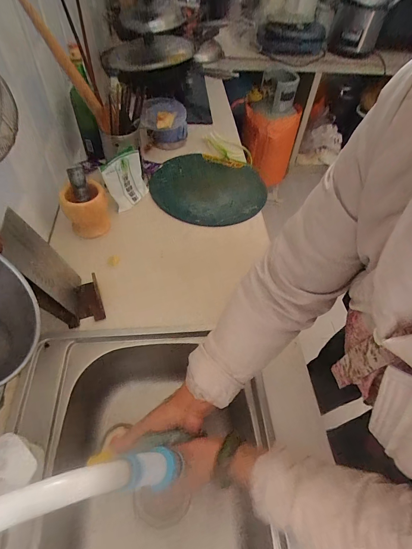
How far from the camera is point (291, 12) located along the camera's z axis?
157.8cm

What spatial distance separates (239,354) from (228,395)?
0.216 feet

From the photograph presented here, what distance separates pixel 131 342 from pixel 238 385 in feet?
0.803

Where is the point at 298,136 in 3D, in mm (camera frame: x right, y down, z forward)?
(560, -837, 1828)

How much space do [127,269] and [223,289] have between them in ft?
1.104

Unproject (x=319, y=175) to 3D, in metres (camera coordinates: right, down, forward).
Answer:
(0.760, -0.665, 2.021)

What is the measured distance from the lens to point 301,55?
157.1cm

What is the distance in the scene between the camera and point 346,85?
1.952 meters

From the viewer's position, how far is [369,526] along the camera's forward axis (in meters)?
0.285

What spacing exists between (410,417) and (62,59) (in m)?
0.795

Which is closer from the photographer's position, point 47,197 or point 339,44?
point 47,197

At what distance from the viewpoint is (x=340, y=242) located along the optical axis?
30.6 centimetres

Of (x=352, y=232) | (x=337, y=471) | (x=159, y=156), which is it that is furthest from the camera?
(x=159, y=156)

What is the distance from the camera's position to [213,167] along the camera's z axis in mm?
908

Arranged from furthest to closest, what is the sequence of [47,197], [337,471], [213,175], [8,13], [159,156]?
[159,156] → [213,175] → [47,197] → [8,13] → [337,471]

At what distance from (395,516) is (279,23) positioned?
2001 mm

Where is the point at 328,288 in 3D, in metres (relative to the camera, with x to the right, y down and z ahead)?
(0.148, 0.018, 0.367)

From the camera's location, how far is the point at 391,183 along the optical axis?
0.766ft

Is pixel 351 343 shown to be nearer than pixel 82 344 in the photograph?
Yes

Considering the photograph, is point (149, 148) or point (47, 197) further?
point (149, 148)

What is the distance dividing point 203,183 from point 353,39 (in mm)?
1308

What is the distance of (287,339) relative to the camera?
41.8cm

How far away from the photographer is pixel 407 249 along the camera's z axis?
0.609 ft
